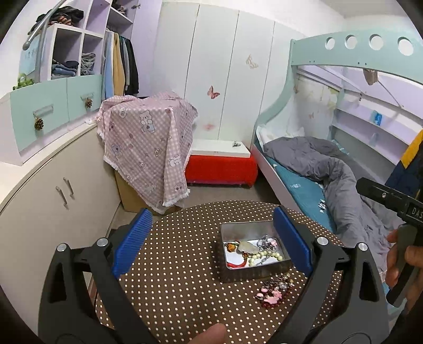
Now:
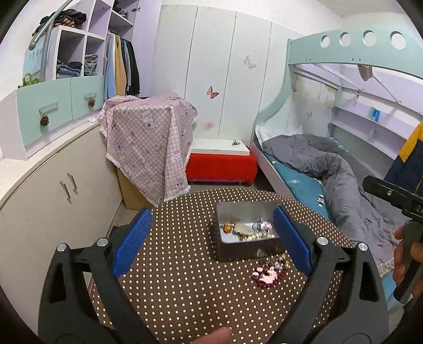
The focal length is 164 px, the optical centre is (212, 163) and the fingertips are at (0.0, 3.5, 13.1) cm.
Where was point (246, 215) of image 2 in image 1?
[250, 231]
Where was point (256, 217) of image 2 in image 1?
[261, 234]
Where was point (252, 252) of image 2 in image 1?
[256, 271]
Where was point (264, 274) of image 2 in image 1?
[268, 295]
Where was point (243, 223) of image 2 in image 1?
[247, 240]
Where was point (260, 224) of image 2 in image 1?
[265, 241]
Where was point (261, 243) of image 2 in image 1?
[267, 265]
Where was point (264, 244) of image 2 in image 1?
[269, 266]
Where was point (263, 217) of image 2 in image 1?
[268, 234]
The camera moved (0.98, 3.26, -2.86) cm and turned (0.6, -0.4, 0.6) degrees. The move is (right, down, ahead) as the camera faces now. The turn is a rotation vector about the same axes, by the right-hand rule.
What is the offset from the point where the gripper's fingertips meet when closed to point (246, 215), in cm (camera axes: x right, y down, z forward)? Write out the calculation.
Match in image 1: (250, 231)
Lens distortion: too large to triangulate
Estimated depth ≈ 32.9 cm
Right of the camera ≈ 7.2 cm
Down from the camera ≈ 10.9 cm
From the fingertips = (right, down, depth) − fingertips = (7.2, 10.9, 32.9) − (0.0, 3.5, 13.1) = (7.2, 7.4, 19.8) cm
Between the fingers? no
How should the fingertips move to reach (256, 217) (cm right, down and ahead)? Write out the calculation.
Match in image 1: (261, 234)
Lens distortion: too large to triangulate
Estimated depth ≈ 33.6 cm
Right of the camera ≈ 9.6 cm
Down from the camera ≈ 11.8 cm
From the fingertips = (right, down, depth) − fingertips = (9.6, 11.8, 33.6) − (0.0, 3.5, 13.1) = (9.6, 8.3, 20.5) cm
Between the fingers? no
